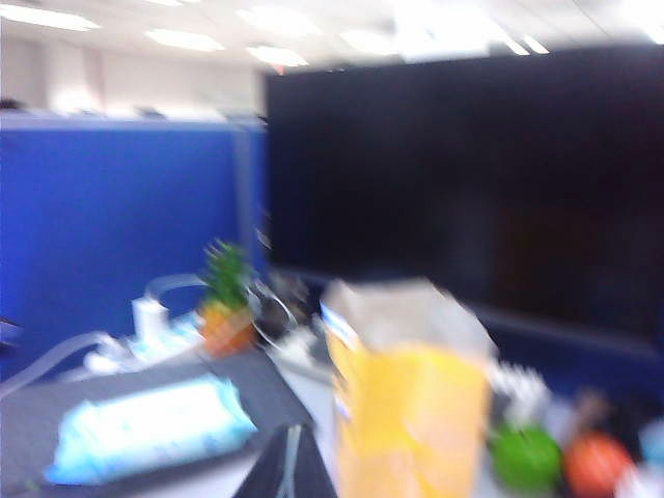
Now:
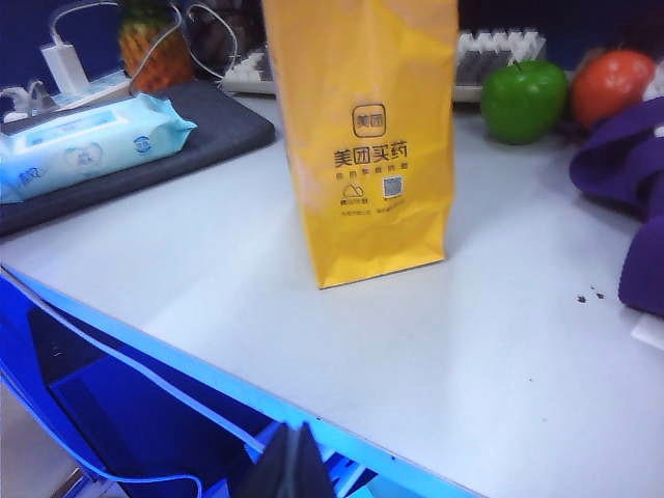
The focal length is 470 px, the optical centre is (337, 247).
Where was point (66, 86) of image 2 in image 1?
[149, 340]
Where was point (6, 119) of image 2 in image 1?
[91, 368]
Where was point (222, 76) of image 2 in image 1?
[276, 345]
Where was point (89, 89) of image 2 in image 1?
[167, 344]
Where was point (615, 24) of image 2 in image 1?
[607, 383]
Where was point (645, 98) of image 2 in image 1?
out of view
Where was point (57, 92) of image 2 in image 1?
[138, 340]
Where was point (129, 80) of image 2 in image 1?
[200, 337]
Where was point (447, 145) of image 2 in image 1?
out of view
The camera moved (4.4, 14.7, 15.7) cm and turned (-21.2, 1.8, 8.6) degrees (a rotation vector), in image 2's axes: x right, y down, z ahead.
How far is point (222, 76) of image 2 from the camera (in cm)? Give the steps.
Match in image 1: (276, 345)
Lens distortion: small
Corrected for the turn = (276, 345) rotated by (21.2, -1.8, -8.6) degrees = (264, 179)
Disparity in y = 179 − 76 = 103 px
Pixels from centre = 179 − 247 = -68 px
Depth = (focal length × move down − pixels from centre × move ahead) / disparity = (470 × 14.7 − (-68) × 15.7) / 103 = (6909 − (-1067.6)) / 103 = 7976.6 / 103 = 77.4 cm
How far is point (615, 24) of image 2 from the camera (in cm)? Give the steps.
Match in image 1: (607, 383)
Lens distortion: small
Corrected for the turn = (607, 383) rotated by (21.2, -1.8, -8.6) degrees = (586, 166)
Disparity in y = 166 − 24 = 142 px
Pixels from centre = 166 − 247 = -81 px
Depth = (focal length × move down − pixels from centre × move ahead) / disparity = (470 × 14.7 − (-81) × 15.7) / 142 = (6909 − (-1271.7)) / 142 = 8180.7 / 142 = 57.6 cm
